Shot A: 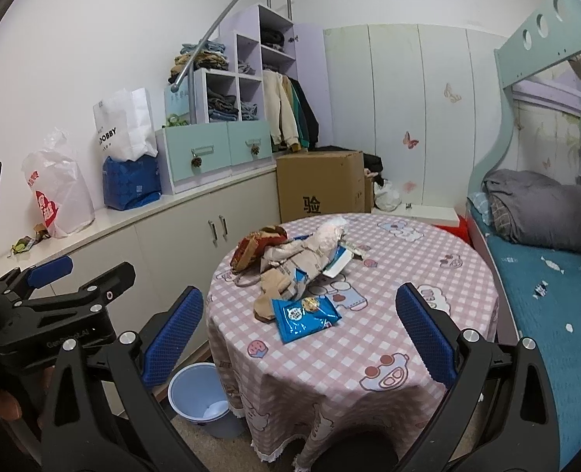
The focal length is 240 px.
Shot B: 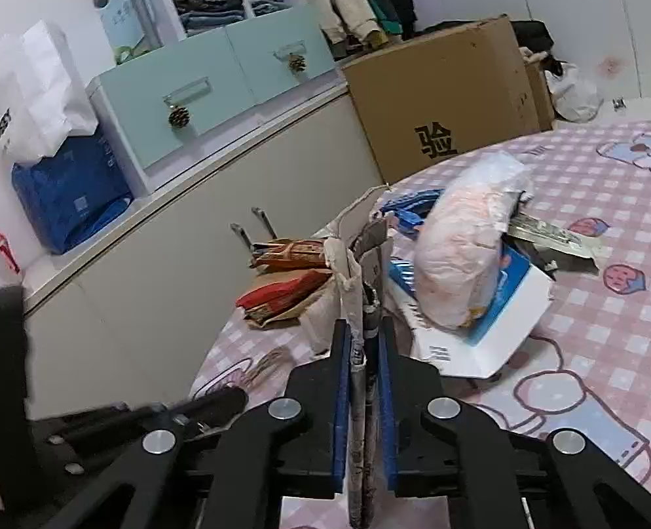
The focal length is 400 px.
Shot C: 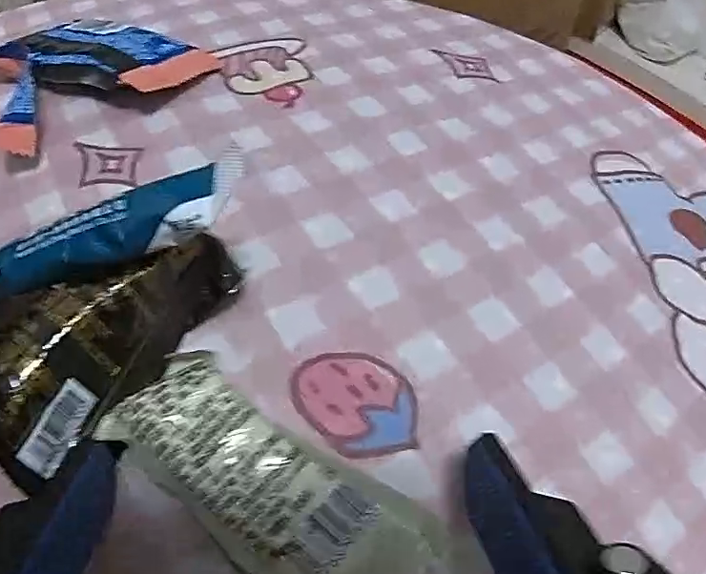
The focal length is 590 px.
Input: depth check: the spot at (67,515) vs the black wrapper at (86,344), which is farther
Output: The black wrapper at (86,344)
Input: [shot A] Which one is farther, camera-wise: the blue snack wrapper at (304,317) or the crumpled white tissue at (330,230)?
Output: The crumpled white tissue
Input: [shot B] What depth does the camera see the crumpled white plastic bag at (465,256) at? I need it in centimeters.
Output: Approximately 18.3 cm
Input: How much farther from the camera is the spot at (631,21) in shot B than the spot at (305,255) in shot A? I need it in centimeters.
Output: 56.8 cm
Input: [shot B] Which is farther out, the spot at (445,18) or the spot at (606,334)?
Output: The spot at (445,18)
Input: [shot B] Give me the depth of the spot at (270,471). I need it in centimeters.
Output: Approximately 6.6 cm
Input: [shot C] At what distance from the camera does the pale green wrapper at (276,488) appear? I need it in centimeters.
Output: Approximately 10.9 cm
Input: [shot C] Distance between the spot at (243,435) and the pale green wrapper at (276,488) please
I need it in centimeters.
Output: Approximately 1.3 cm
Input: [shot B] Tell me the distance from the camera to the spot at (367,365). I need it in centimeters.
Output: Approximately 11.6 cm
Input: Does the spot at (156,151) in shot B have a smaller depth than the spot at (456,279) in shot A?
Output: No
